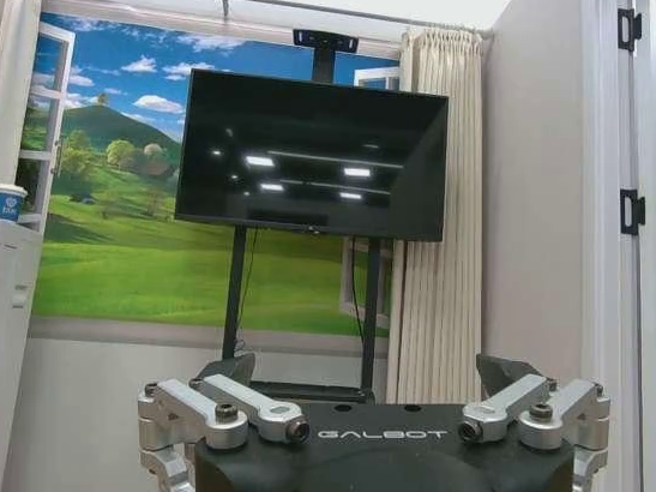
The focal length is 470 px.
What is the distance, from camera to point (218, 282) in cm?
186.8

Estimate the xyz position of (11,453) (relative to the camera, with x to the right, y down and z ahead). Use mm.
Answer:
(-1150, 753, 1714)

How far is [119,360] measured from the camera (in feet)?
5.88

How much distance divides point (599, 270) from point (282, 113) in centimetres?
115.7

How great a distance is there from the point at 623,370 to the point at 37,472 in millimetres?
1953

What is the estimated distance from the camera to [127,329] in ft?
5.95

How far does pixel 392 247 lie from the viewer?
74.46 inches

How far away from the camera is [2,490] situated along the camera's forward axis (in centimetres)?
169.4

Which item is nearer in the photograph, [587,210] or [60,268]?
[587,210]

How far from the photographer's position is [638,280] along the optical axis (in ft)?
3.82

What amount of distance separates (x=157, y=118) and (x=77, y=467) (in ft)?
4.50

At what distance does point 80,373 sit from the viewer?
1.77 m

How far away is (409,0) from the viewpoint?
200.2cm

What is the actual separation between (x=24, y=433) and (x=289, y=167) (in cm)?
137.6

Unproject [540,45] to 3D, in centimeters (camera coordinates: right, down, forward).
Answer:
(73.8, -69.9, 161.1)

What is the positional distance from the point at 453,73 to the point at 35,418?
6.938 feet

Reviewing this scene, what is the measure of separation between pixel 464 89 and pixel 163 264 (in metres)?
1.42

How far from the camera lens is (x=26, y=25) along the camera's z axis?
72.63 inches

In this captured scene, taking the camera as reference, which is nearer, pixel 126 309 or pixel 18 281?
pixel 18 281

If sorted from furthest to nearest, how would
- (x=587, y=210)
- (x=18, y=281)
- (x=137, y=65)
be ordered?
(x=137, y=65), (x=18, y=281), (x=587, y=210)

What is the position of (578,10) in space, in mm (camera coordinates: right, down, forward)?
(763, -719, 1407)

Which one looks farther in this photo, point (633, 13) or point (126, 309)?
point (126, 309)

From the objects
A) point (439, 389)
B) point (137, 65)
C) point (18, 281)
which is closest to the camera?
point (18, 281)
